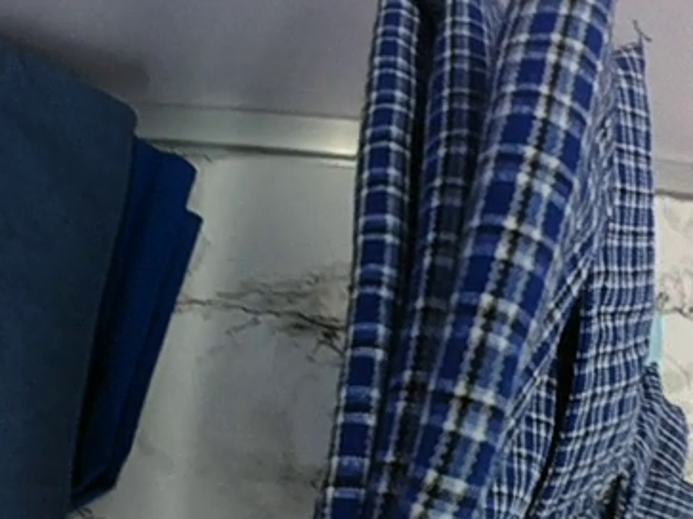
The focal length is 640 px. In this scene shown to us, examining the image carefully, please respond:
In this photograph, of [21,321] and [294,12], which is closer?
[21,321]

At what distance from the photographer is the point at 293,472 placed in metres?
0.266

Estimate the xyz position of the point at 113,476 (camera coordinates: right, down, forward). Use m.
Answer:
(-0.096, 0.091, 0.247)

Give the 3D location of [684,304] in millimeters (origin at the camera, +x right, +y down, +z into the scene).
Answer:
(188, 27, 325)

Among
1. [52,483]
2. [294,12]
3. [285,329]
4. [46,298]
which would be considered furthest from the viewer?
[285,329]

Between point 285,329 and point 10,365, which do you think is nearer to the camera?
point 10,365

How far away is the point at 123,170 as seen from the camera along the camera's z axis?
0.253 m

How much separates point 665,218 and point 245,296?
23.9 centimetres

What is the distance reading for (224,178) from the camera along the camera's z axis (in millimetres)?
305

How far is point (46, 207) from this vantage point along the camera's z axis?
0.233 meters

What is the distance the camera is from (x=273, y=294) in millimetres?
291

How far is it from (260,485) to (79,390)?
9.0 centimetres

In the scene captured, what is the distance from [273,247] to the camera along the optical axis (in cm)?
29.8

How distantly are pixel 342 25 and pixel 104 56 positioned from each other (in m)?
0.116

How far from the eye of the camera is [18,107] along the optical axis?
0.780 ft

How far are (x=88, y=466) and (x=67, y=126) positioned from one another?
137 mm

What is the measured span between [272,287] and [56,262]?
3.94 inches

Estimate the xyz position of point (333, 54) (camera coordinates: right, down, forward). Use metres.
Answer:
(-0.006, -0.093, 0.282)

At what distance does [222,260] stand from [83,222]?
7.3 cm

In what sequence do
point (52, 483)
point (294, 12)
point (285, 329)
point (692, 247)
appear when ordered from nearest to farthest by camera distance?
point (52, 483), point (294, 12), point (285, 329), point (692, 247)

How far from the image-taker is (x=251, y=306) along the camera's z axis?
0.945ft

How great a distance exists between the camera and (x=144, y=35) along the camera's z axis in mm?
268

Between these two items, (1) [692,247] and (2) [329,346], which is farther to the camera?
(1) [692,247]
